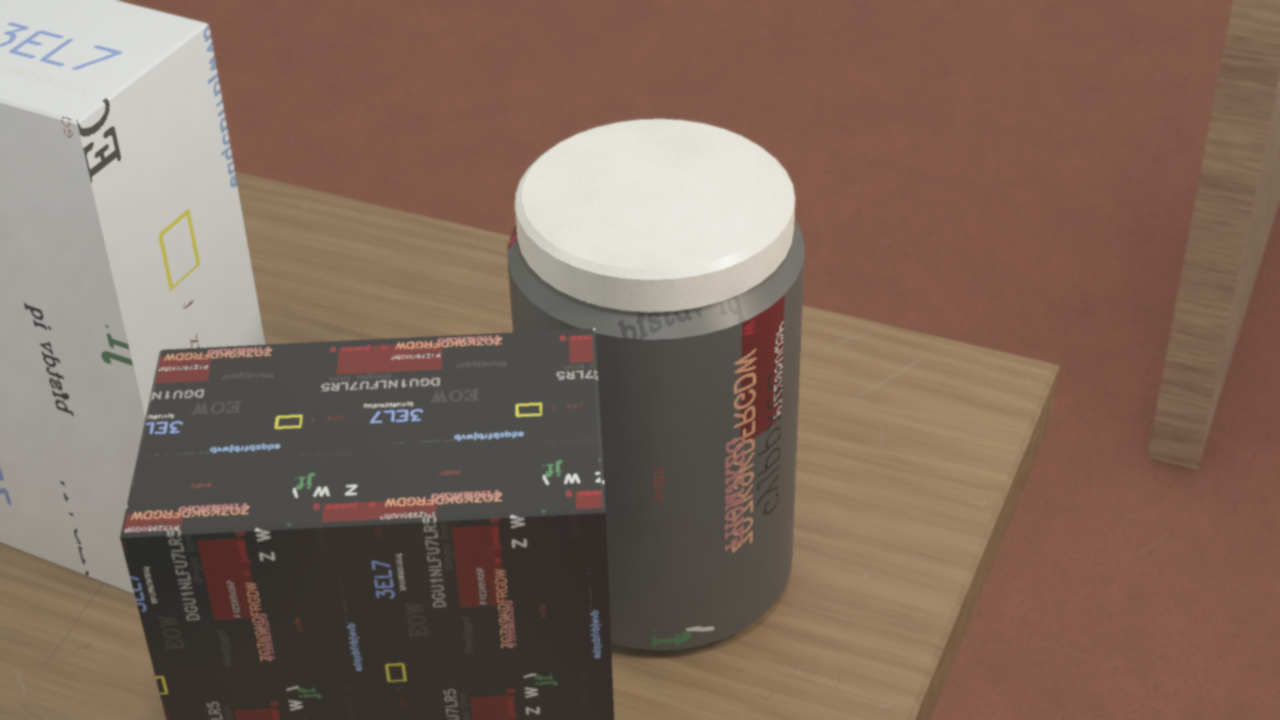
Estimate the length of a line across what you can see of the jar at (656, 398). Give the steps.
Actual size ≈ 16.5 cm
Edges: (656, 120), (656, 649)
Size in pixels = 649 - 120 = 529 px
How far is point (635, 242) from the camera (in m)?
0.553
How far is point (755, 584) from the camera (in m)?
0.628
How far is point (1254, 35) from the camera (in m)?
1.375
